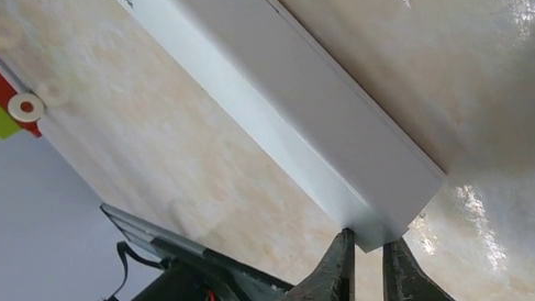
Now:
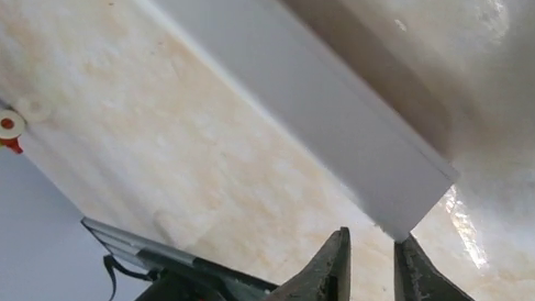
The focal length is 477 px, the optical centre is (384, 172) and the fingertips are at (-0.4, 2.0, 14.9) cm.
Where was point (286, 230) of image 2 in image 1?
[291, 225]
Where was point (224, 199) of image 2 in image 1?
[230, 190]
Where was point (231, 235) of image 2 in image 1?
[238, 228]
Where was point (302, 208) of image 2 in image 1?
[305, 203]
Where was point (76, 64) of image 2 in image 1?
[85, 46]
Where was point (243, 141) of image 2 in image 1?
[245, 130]
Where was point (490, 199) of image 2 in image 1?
[503, 202]
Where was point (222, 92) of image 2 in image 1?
[222, 77]
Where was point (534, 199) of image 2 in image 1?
out of view
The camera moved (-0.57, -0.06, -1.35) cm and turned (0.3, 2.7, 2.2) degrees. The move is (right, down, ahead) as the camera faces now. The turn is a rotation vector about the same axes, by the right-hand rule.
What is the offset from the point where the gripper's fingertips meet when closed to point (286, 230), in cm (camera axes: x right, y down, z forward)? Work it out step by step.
Same point in image 1: (291, 225)
Lens distortion: small
With the camera's turn undone = (291, 225) rotated by (-0.3, -2.7, -2.2) degrees = (270, 232)
Parallax in x = 270 - 286 = -16 px
Pixels from centre = 270 - 384 = -114 px
Depth = (focal length × move right - pixels from centre × move ahead) / parallax = (477 × (-0.57) - (-114) × (-1.35)) / (-16) = (-271.89 - 153.9) / (-16) = -425.79 / (-16) = 26.6 cm
Right of the camera = (x - centre x) × depth / focal length = (286 - 384) × 26.6 / 477 = -5.5 cm
Down from the camera = (y - centre y) × depth / focal length = (230 - 172) × 26.6 / 477 = 3.2 cm
From the fingertips = (right, down, depth) - fingertips = (-5.5, 3.2, 26.6) - (-0.4, 2.0, 14.9) = (-5.1, 1.2, 11.7) cm
Is that point where the fingertips would close? no
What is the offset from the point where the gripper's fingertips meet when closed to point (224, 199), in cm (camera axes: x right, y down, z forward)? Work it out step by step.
Same point in image 1: (230, 190)
Lens distortion: small
With the camera's turn undone = (230, 190) rotated by (-0.3, -2.7, -2.2) degrees = (206, 199)
Parallax in x = 206 - 224 = -18 px
Pixels from centre = 206 - 384 = -178 px
Depth = (focal length × move right - pixels from centre × move ahead) / parallax = (477 × (-0.57) - (-178) × (-1.35)) / (-18) = (-271.89 - 240.3) / (-18) = -512.19 / (-18) = 28.5 cm
Right of the camera = (x - centre x) × depth / focal length = (224 - 384) × 28.5 / 477 = -9.6 cm
Down from the camera = (y - centre y) × depth / focal length = (199 - 172) × 28.5 / 477 = 1.6 cm
From the fingertips = (right, down, depth) - fingertips = (-9.6, 1.6, 28.5) - (-0.4, 2.0, 14.9) = (-9.2, -0.4, 13.6) cm
Is that point where the fingertips would close? no
